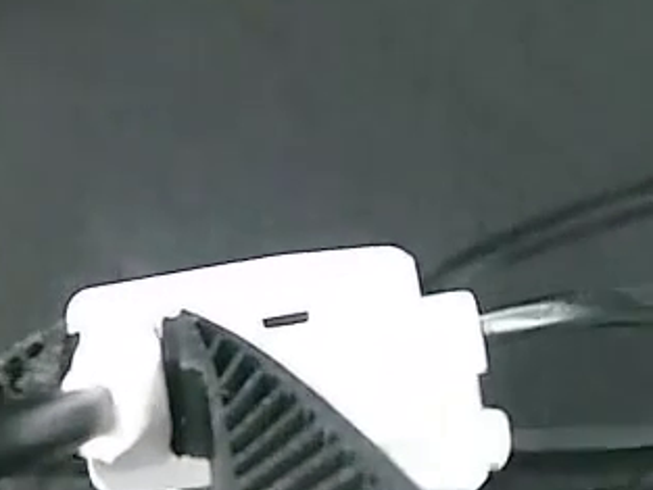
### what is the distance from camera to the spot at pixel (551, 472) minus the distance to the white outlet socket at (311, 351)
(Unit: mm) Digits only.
68

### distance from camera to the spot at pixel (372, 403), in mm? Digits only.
146

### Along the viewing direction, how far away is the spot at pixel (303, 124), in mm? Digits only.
248

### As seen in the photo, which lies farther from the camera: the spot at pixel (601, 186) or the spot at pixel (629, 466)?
spot at pixel (601, 186)

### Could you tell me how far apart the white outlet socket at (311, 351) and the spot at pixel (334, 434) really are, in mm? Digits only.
38

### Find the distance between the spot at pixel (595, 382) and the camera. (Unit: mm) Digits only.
224

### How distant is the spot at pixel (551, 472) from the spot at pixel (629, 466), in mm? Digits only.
17

